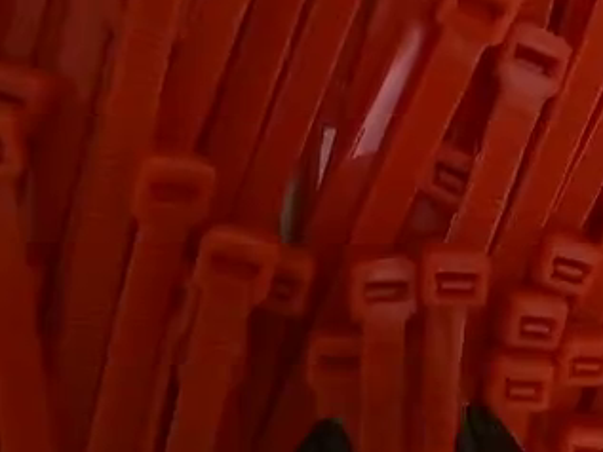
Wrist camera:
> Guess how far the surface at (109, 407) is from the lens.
0.101 m
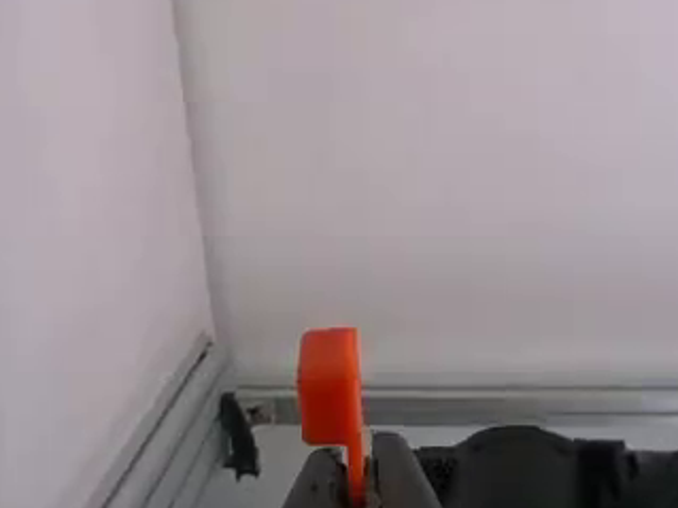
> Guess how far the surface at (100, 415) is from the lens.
0.744 m
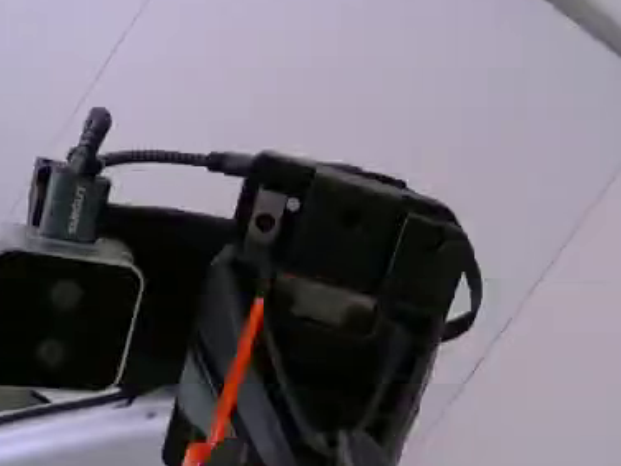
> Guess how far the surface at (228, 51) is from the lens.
0.752 m
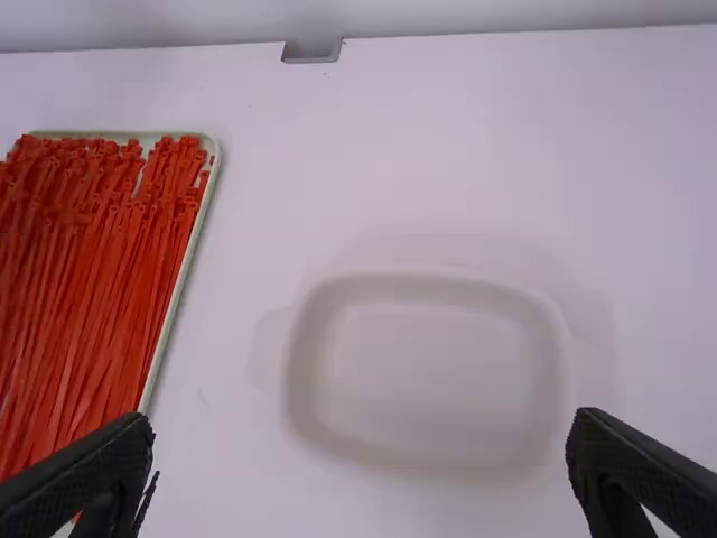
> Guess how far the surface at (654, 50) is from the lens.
0.382 m
